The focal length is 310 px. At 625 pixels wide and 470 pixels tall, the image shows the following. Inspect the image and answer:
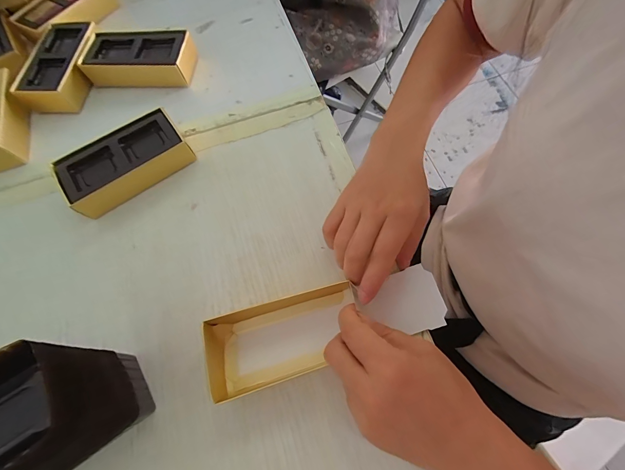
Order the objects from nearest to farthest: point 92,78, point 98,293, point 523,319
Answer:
point 523,319
point 98,293
point 92,78

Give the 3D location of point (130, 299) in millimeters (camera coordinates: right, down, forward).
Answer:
(-158, 55, 282)

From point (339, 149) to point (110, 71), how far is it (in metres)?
0.277

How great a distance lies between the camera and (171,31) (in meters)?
0.360

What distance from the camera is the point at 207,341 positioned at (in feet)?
0.767

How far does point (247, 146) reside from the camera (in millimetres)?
335

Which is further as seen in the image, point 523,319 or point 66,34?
point 66,34

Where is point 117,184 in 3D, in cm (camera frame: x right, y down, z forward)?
(-18.0, -4.7, 29.7)

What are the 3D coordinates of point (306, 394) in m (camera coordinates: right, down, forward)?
(-0.004, 0.119, 0.240)

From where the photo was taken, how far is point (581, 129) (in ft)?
0.577

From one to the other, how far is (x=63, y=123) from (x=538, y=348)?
52.8 cm

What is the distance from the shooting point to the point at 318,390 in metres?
0.240

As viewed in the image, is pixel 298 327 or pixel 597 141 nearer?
pixel 597 141

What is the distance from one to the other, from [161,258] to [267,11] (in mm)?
350

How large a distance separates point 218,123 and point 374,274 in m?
0.245

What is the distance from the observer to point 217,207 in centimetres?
30.8

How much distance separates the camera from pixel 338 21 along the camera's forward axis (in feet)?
2.207

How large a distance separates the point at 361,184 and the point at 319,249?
0.070 m

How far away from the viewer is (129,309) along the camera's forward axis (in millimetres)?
278

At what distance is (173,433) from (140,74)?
35.9cm

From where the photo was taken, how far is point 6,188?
33.8 cm

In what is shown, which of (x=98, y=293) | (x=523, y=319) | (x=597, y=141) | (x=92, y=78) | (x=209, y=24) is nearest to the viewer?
(x=597, y=141)

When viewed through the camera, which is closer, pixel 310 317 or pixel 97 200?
pixel 310 317
